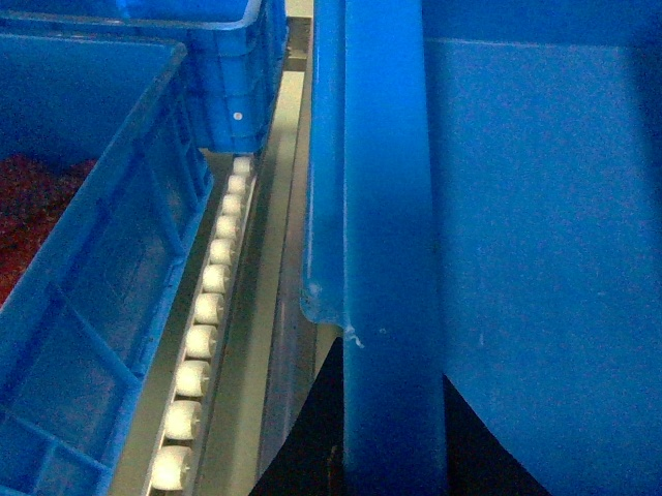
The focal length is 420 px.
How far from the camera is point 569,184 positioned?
0.241 metres

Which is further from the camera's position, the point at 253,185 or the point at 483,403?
the point at 253,185

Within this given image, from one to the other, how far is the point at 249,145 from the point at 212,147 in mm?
47

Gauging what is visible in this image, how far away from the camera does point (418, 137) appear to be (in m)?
0.075

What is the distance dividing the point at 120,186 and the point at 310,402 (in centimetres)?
29.1

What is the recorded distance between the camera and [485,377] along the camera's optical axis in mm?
228

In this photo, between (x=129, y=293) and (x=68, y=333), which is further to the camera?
(x=129, y=293)

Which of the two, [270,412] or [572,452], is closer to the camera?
[572,452]

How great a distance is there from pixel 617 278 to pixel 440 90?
169mm

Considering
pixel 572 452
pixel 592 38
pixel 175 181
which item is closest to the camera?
pixel 572 452

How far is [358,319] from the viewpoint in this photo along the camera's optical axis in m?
0.066

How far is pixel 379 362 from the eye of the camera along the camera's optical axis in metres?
0.065

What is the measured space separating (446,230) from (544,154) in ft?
0.238

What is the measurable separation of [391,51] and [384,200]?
3.0cm

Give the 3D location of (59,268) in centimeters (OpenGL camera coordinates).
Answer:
(-16.1, -0.6, -23.9)

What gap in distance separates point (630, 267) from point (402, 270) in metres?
0.244

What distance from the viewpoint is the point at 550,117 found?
0.258 metres

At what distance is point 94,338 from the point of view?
0.278m

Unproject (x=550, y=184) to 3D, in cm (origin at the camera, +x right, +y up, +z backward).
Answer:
(12.1, 4.2, -24.0)

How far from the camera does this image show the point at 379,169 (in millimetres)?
73

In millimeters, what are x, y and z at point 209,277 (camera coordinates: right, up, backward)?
(-134, -20, -432)

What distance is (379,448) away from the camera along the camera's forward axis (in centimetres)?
6.2

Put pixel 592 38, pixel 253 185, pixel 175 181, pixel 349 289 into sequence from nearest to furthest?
pixel 349 289
pixel 592 38
pixel 175 181
pixel 253 185
